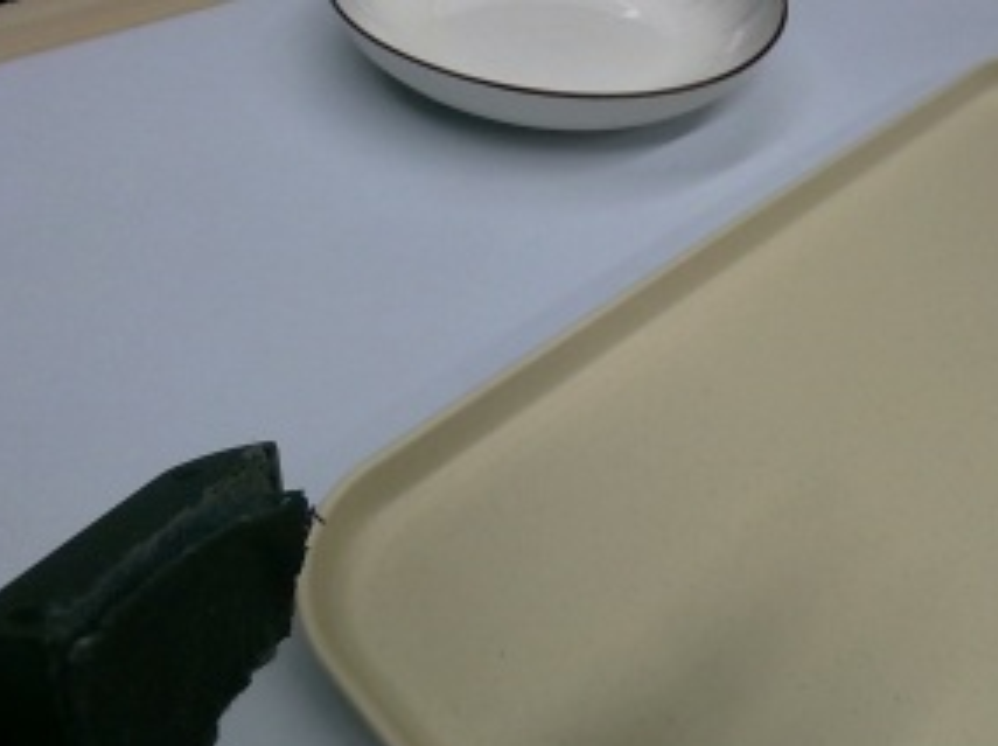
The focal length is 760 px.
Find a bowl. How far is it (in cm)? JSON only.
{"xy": [558, 50], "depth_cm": 33.5}
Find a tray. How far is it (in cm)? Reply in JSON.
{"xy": [828, 439], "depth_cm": 21.3}
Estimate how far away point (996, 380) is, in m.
0.233
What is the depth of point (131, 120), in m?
0.281
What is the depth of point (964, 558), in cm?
19.4
